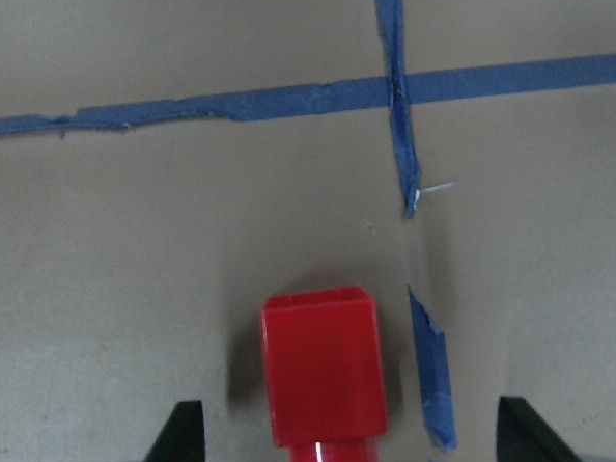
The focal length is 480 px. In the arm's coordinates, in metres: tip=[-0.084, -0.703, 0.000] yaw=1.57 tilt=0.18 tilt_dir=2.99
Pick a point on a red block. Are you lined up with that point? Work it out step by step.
Red block: pixel (322, 371)
Going straight down, the gripper lands at: (347, 409)
Error right in the image ~ -0.010 m
Error up in the image ~ 0.019 m
Image right, in the arm's axes = (cos(yaw), sin(yaw)) = (cos(1.57), sin(1.57)) = (0.001, 1.000)
Image up, in the arm's axes = (-sin(yaw), cos(yaw)) = (-1.000, 0.001)
Move = error right * image right + error up * image up = -0.010 * (0.001, 1.000) + 0.019 * (-1.000, 0.001) = (-0.019, -0.010) m
Target = tip + move = (-0.084, -0.703) + (-0.019, -0.010) = (-0.103, -0.713) m
Length of the move = sqrt((-0.019)**2 + (-0.010)**2) = 0.021 m
Lined up (within 0.02 m)? 0.021 >= 0.02, so no
